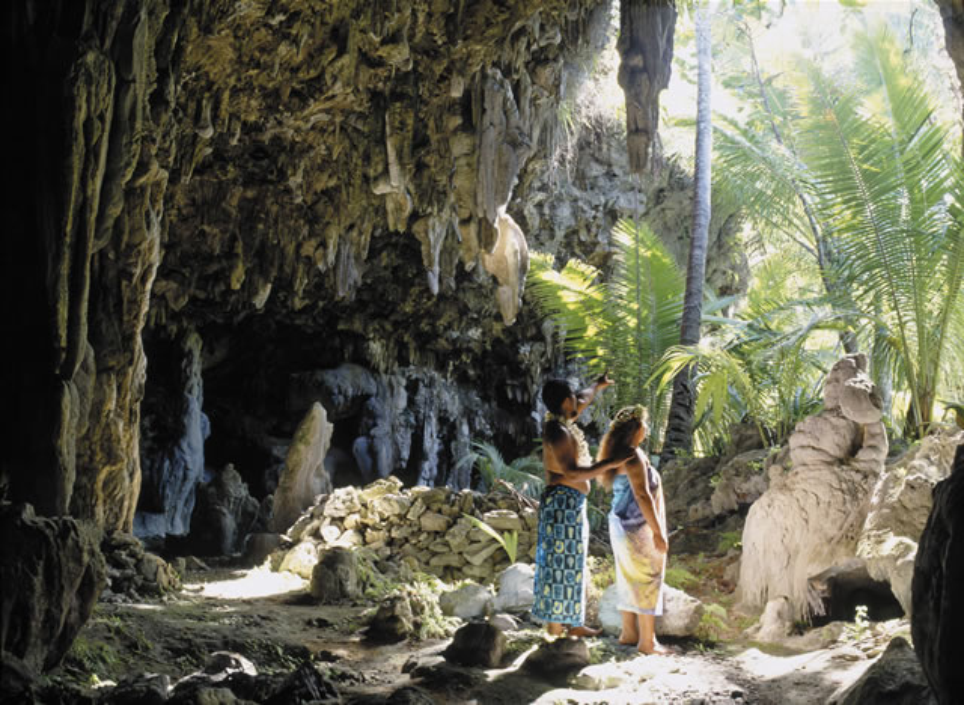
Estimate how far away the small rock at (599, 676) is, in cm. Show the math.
Endpoints: (572, 683), (627, 676)
Physical span ≈ 32.8 cm
Span in the image = sqrt((627 - 572)^2 + (683 - 676)^2) = 55 px
Focal length ≈ 760 px
Depth = focal length * physical span / span in the image = 760 * 32.8 / 55 = 453.2 cm
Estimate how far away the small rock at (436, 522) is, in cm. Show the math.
Endpoints: (419, 520), (450, 521)
Physical span ≈ 36.9 cm
Span in the image = sqrt((450 - 419)^2 + (521 - 520)^2) = 31 px
Depth = focal length * physical span / span in the image = 760 * 36.9 / 31 = 904.6 cm
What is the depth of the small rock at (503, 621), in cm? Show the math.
Endpoints: (489, 622), (517, 622)
Physical span ≈ 21.6 cm
Span in the image = 517 - 489 = 28 px
Depth = focal length * physical span / span in the image = 760 * 21.6 / 28 = 586.3 cm
